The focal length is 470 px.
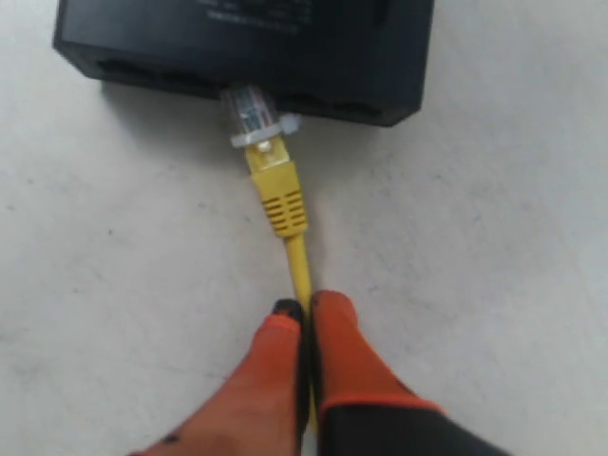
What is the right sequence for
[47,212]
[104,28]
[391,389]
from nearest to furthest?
1. [391,389]
2. [104,28]
3. [47,212]

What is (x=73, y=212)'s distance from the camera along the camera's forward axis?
0.13 m

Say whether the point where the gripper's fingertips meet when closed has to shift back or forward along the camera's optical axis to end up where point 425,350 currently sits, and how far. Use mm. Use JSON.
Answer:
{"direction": "forward", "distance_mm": 21}

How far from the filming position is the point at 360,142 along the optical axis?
0.446 feet

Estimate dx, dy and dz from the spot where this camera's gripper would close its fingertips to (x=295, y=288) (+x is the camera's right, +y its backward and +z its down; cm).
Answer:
(-0.3, -0.8, -1.2)

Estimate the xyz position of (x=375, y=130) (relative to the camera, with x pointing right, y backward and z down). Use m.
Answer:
(0.021, -0.136, -0.023)

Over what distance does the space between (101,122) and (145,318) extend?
55 millimetres

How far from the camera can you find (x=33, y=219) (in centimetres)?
12.6

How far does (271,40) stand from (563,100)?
9.6 centimetres

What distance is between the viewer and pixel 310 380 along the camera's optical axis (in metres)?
0.11

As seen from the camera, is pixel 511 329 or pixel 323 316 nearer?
pixel 323 316

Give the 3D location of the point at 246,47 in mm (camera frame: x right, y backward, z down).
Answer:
(-12, -101, -35)

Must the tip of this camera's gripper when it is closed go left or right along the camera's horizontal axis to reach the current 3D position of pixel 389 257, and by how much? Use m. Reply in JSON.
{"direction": "right", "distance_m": 0.024}

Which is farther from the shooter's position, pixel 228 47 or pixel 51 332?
pixel 51 332

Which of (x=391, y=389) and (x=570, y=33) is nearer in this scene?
(x=391, y=389)

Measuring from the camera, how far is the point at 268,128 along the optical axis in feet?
0.37

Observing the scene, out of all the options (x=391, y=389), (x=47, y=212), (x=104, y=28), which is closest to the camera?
(x=391, y=389)

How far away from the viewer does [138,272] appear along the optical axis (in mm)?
130

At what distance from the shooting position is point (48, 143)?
12.6cm

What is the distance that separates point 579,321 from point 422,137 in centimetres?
7.6

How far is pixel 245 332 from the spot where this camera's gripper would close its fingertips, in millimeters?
23

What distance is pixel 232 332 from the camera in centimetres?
13.4

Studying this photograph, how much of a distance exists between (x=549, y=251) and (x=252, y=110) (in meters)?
0.10

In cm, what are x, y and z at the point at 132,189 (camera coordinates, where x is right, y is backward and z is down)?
(-4.7, -12.9, -0.5)

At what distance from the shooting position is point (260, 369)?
83 mm

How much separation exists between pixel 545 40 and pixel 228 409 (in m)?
0.14
